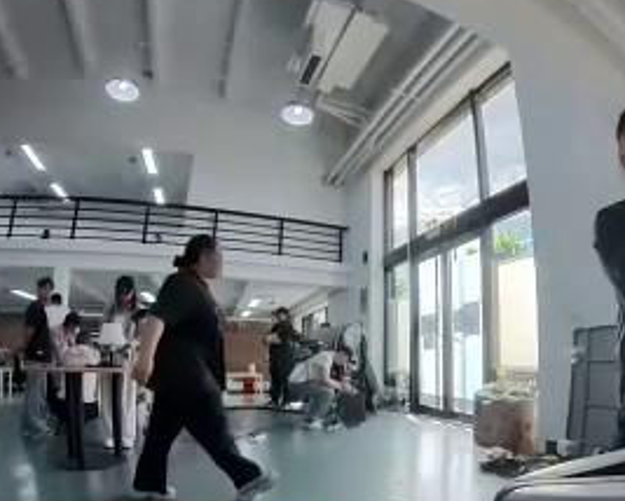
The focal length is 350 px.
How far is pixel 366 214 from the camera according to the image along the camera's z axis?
6792 millimetres

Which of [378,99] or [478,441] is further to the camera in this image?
[378,99]

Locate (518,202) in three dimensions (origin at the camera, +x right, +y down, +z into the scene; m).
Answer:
(2.237, -0.624, 3.559)

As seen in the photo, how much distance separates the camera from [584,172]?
2436mm

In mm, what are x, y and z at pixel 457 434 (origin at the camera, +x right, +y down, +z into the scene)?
(1559, 1982, 3257)

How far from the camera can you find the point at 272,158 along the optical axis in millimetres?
7416

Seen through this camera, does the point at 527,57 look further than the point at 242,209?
No

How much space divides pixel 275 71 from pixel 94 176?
4.035 meters

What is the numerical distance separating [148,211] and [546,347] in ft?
21.853

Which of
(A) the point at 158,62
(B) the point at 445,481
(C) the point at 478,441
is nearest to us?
(B) the point at 445,481

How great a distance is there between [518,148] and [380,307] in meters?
3.458

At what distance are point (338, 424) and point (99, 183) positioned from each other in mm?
6572

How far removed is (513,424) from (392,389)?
2.793m

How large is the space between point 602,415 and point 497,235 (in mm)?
2550

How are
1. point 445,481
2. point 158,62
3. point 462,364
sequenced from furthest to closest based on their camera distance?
point 158,62 → point 462,364 → point 445,481

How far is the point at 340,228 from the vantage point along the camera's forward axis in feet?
24.608

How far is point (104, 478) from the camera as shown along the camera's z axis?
2.131m

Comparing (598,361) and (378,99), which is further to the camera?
(378,99)

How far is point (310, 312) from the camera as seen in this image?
7517 mm

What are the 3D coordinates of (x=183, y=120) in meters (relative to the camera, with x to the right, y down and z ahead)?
(-2.536, -2.587, 7.043)

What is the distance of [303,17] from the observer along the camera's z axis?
203.28 inches

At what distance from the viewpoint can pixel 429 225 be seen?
17.208 ft

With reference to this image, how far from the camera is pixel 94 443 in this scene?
2941 millimetres
